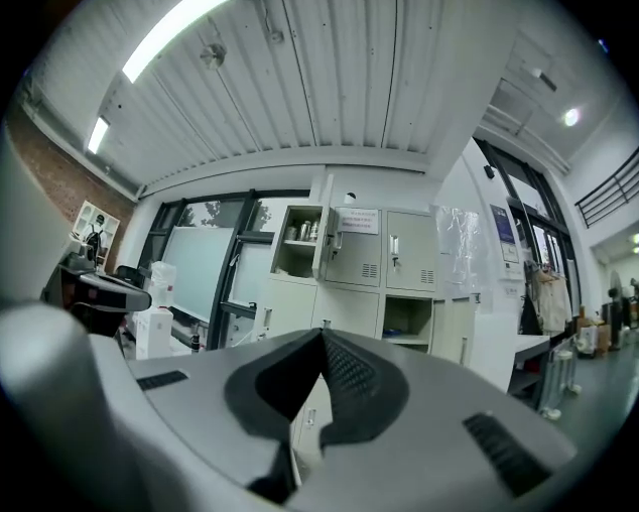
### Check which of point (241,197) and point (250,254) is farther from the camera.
Point (241,197).

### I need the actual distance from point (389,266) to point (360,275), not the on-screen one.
0.5 ft.

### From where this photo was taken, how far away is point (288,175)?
5.6 ft.

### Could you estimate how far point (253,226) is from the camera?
6.2 ft.

